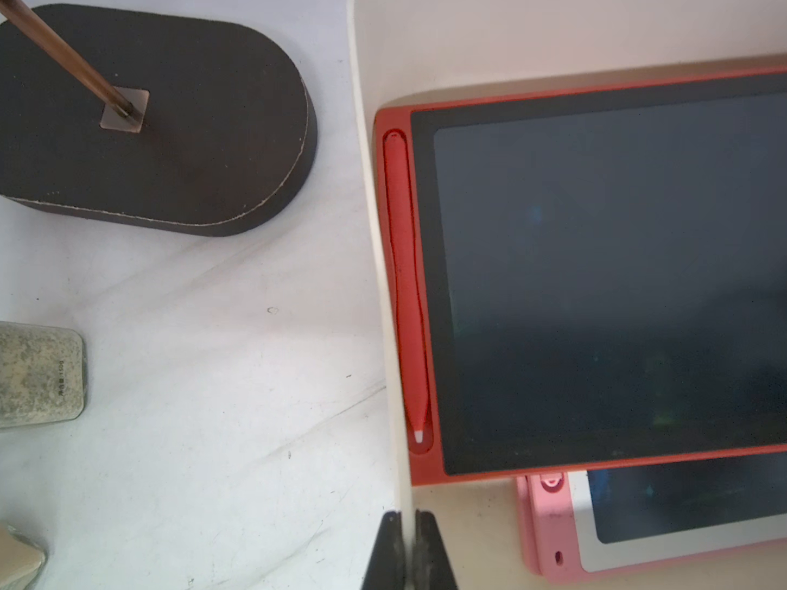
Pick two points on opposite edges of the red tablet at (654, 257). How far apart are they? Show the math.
True size ≈ 13.5 cm
Edge pixels: (637, 84), (674, 461)
Size in the image = sqrt((674 - 637)^2 + (461 - 84)^2) = 379 px
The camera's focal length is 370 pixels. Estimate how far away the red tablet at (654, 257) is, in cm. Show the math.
Distance from the camera = focal length * true size / size in the image = 370 * 13.5 / 379 = 13.2 cm
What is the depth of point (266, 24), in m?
0.235
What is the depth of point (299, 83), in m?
0.209
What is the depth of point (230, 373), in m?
0.210
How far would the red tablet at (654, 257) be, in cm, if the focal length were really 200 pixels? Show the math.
Distance from the camera = focal length * true size / size in the image = 200 * 13.5 / 379 = 7.1 cm
